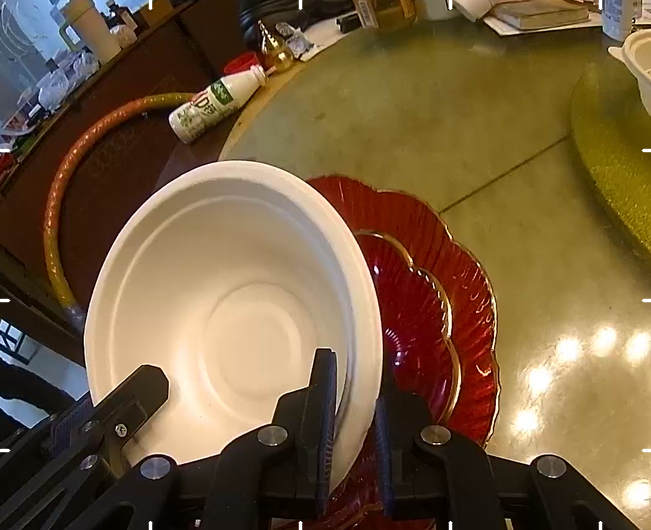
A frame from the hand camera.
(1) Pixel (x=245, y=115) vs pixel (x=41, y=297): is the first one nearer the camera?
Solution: Yes
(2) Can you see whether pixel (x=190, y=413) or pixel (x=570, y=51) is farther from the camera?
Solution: Pixel (x=570, y=51)
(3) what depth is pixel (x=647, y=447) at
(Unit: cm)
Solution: 12.8 centimeters
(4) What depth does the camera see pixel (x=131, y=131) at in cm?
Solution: 98.4 centimeters
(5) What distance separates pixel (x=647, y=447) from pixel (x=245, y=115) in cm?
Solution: 52.9 centimeters
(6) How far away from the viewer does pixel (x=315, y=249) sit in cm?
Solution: 12.9 centimeters
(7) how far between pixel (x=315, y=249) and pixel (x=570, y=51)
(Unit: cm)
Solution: 36.4 centimeters
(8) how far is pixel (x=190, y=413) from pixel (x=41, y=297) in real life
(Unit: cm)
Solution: 110.2 centimeters
